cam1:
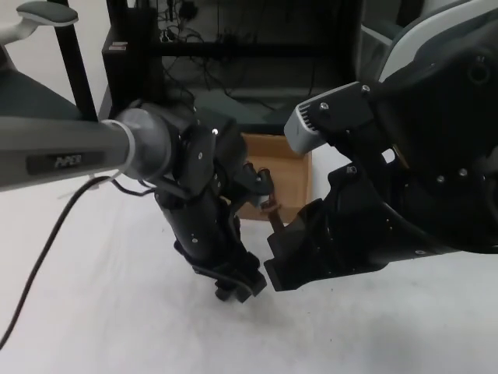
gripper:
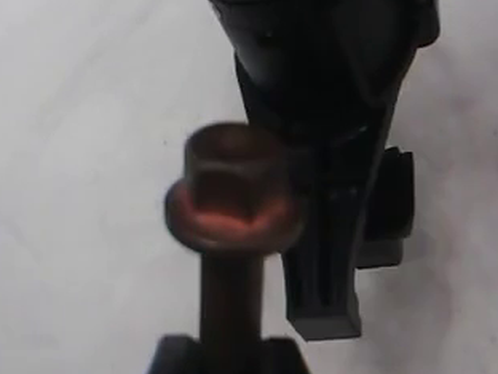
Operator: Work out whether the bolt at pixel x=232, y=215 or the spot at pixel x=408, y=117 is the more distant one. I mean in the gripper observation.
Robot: Farther: the spot at pixel x=408, y=117
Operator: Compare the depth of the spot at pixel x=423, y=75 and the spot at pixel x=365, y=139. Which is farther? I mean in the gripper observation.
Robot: The spot at pixel x=423, y=75.
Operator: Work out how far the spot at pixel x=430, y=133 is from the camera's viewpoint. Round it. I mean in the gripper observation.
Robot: Estimated at 13 inches.
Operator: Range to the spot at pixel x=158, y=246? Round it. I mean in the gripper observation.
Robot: Estimated at 14 inches.
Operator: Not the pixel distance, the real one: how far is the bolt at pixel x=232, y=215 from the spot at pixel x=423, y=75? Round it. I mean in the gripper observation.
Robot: I get 11 inches.
